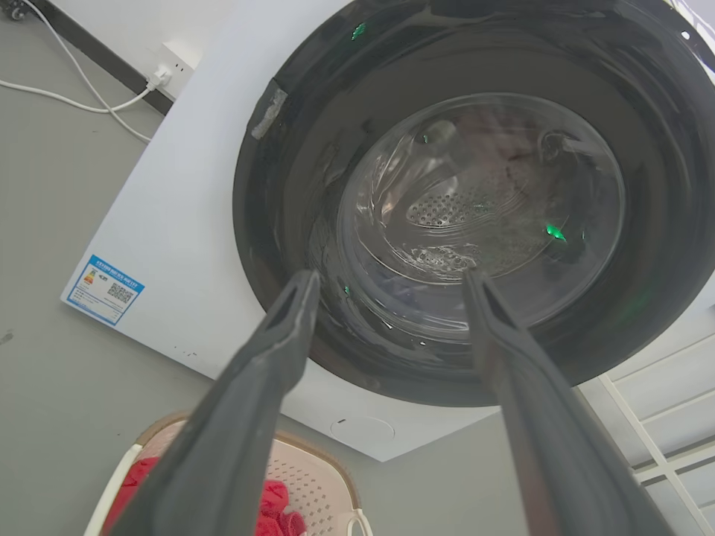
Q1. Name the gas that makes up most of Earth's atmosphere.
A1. Nitrogen

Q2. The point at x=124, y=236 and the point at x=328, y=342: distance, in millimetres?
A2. 268

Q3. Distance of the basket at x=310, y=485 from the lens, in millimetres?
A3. 536

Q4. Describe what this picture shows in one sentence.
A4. A gripper is in front of a white front-loading washing machine with a closed dark-rimmed round door, with a basket of red cloth items on the grey floor nearby.

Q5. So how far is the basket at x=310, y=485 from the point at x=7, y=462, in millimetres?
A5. 353

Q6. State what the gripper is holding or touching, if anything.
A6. The gripper doesn't appear to be holding anything, as the space between its fingers looks empty.

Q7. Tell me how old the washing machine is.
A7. I can't tell the washing machine's age from this photo.

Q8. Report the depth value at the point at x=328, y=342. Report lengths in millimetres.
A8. 466

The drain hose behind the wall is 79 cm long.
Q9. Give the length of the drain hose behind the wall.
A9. The drain hose is 79 cm long.

